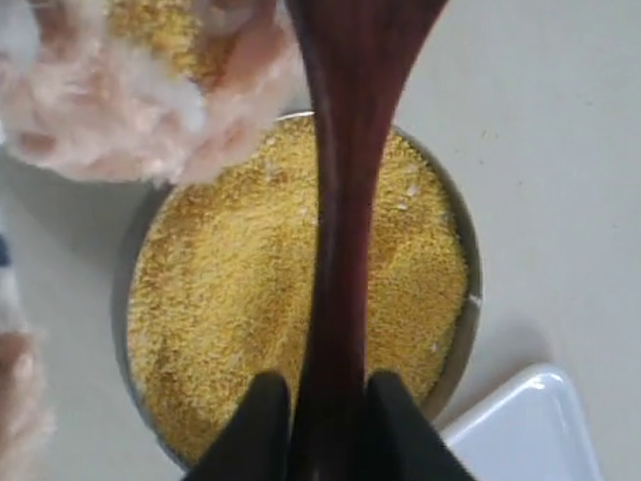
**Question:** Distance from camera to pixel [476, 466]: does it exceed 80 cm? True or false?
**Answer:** False.

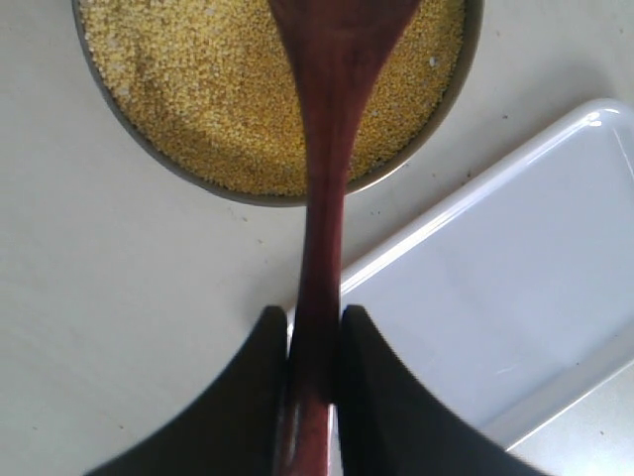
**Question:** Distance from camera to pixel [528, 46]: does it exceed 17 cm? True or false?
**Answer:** True.

